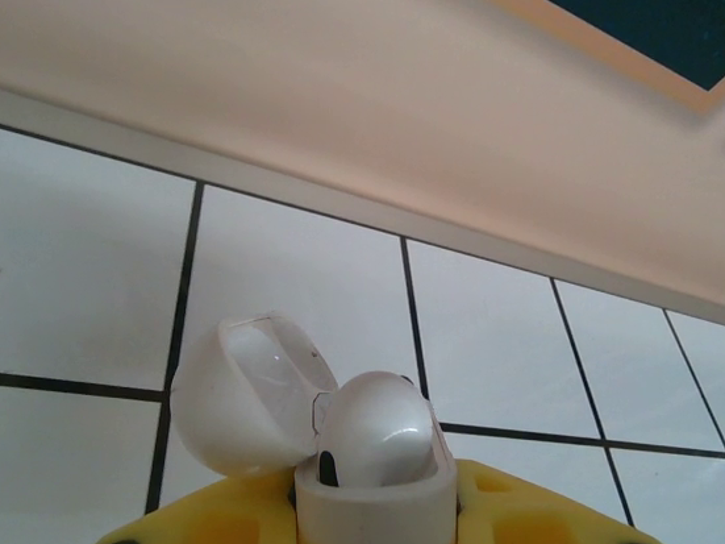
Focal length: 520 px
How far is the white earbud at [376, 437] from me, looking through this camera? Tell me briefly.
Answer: I'd say 6.6 cm.
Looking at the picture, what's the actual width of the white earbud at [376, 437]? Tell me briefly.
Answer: Around 1.5 cm across.
